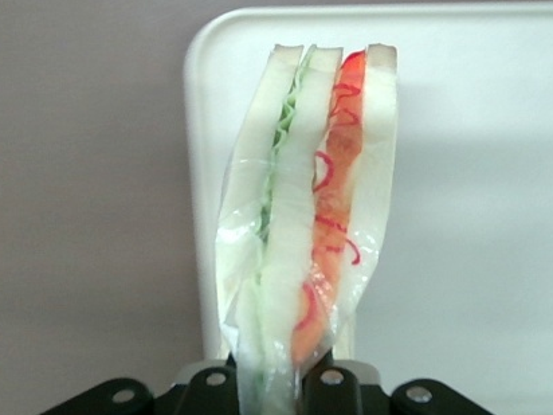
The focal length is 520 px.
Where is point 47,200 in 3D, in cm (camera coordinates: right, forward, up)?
(-13.4, 32.0, 0.5)

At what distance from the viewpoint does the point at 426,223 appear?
12.13 inches

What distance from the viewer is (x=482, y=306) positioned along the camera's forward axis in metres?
0.321

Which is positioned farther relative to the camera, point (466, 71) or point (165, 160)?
point (165, 160)

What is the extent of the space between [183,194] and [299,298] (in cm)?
20.0

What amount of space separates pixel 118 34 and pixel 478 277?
255 mm

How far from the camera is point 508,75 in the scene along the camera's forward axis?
28.2cm

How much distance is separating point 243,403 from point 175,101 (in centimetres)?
21.1

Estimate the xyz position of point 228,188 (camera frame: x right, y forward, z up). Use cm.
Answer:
(-1.2, 13.9, 0.5)

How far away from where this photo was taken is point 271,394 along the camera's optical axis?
0.400 ft

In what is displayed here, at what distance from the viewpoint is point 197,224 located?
12.54 inches

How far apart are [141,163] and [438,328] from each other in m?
0.208

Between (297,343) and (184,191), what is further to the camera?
(184,191)

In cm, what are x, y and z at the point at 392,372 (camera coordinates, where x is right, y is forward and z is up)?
(7.5, 33.6, -10.6)

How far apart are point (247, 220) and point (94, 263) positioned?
22.3cm

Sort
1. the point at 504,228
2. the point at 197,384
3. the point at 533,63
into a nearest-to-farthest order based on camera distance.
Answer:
the point at 197,384
the point at 533,63
the point at 504,228

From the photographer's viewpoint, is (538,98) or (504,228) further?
(504,228)

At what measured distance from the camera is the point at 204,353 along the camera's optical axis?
1.120 feet

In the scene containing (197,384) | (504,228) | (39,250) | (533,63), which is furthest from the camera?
(39,250)

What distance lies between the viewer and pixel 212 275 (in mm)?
324

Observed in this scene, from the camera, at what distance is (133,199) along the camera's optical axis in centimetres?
31.7

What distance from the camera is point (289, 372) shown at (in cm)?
12.2
